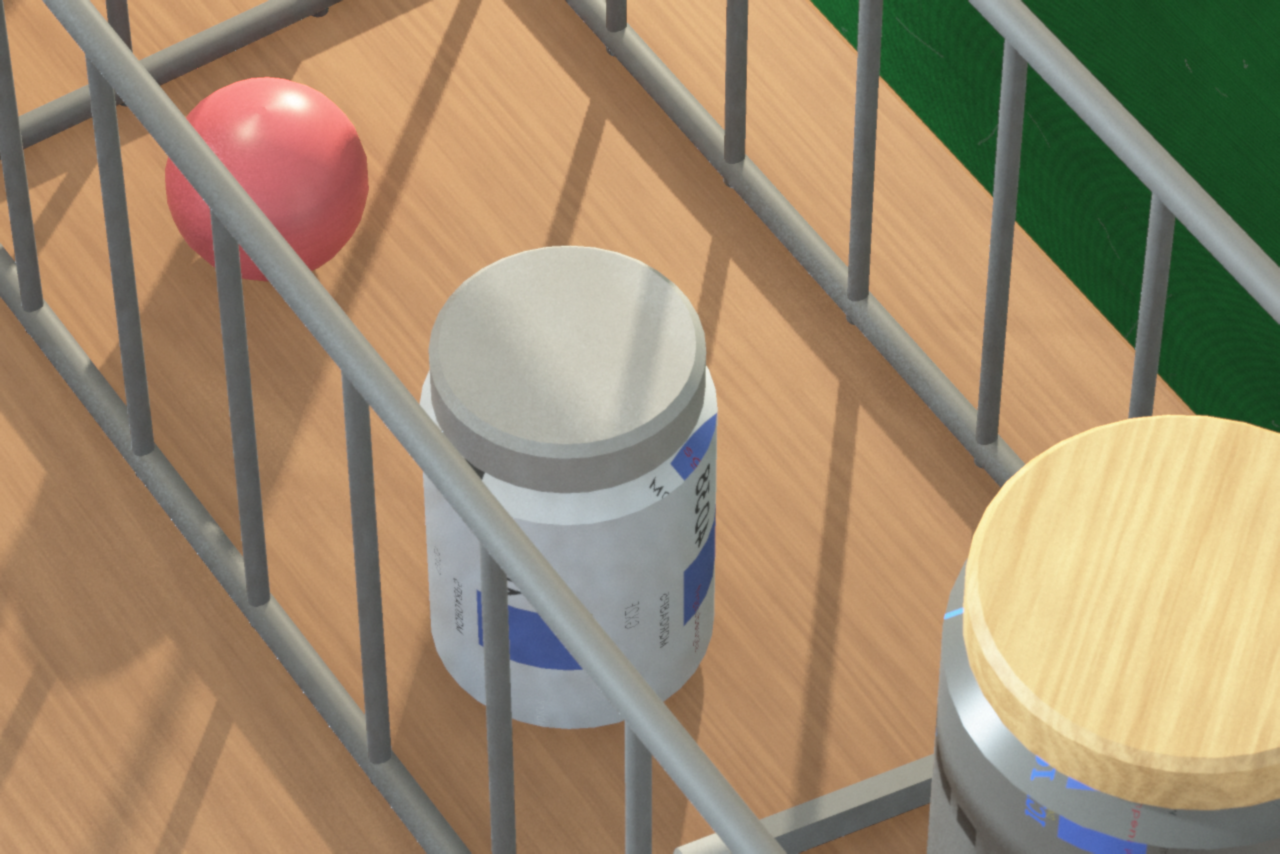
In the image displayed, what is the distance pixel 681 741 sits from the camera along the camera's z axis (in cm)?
94.6

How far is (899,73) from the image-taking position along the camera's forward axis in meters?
1.848

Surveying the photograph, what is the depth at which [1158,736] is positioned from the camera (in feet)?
3.064

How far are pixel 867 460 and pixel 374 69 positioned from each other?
0.527 feet

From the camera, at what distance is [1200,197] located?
3.368ft

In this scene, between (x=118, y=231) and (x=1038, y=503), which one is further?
(x=118, y=231)

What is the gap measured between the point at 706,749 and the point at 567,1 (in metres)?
0.213

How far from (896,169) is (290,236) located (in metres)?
0.144

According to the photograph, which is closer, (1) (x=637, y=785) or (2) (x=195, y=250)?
(1) (x=637, y=785)

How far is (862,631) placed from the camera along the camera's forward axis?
1137 mm

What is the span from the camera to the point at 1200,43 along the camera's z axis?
1.651m

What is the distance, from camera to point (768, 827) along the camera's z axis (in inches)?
43.04

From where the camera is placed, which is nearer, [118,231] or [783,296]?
[118,231]

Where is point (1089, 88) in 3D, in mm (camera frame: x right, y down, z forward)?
(88, -66, 1045)

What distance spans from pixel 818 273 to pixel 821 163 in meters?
0.039

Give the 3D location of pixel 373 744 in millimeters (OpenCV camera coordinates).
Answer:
(-55, 65, 1100)

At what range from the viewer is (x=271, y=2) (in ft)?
4.075
